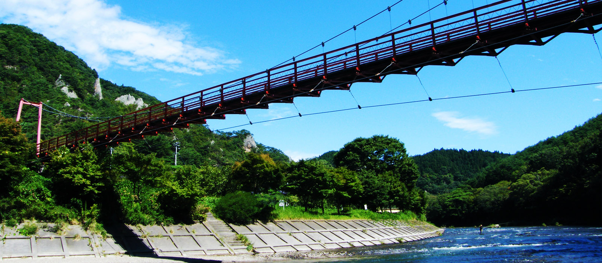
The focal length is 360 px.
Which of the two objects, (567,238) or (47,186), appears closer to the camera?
(47,186)

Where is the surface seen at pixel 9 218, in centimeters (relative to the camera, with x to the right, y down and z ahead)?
(-1710, 514, 2139)

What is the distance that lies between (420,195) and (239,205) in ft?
184

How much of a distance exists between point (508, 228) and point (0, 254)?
75.3 meters

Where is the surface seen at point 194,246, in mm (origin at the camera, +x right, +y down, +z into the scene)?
(-7687, 8313, 26328)

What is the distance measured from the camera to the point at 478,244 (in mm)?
36906

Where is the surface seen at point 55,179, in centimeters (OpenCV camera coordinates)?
(-1705, 333, 2528)

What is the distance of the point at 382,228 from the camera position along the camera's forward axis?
4666cm

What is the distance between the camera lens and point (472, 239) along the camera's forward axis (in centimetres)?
4484

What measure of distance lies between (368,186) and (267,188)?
777 inches

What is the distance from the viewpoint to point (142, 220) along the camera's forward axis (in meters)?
26.7

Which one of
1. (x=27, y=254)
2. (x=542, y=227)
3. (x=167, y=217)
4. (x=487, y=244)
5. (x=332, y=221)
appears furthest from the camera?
(x=542, y=227)

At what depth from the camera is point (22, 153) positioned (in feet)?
79.8

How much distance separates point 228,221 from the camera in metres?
32.5

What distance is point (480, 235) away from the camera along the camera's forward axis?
52.7 m

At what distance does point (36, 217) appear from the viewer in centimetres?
2273

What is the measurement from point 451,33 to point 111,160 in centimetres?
2472

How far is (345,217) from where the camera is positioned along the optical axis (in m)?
46.1

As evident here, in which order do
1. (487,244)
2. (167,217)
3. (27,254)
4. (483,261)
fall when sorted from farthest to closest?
1. (487,244)
2. (167,217)
3. (483,261)
4. (27,254)

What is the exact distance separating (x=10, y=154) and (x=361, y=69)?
22342mm

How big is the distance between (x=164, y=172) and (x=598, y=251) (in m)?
33.2

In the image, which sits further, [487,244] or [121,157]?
[487,244]

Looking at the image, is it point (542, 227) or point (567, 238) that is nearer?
point (567, 238)
